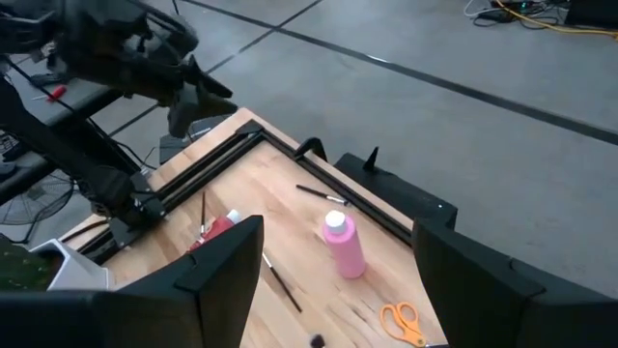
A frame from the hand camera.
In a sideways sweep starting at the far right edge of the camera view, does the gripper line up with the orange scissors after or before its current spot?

Before.

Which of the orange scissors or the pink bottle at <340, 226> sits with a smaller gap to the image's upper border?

The pink bottle.

